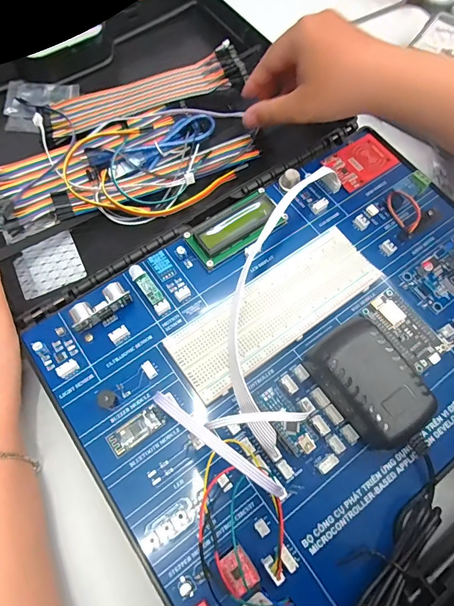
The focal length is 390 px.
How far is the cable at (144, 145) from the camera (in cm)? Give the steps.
Edges: (89, 166), (215, 125)
Actual size ≈ 12.6 cm
Apparent size = √((215 - 89)² + (166 - 125)²) = 133 px
Depth = focal length · actual size / apparent size = 390 · 12.6 / 133 = 36.9 cm
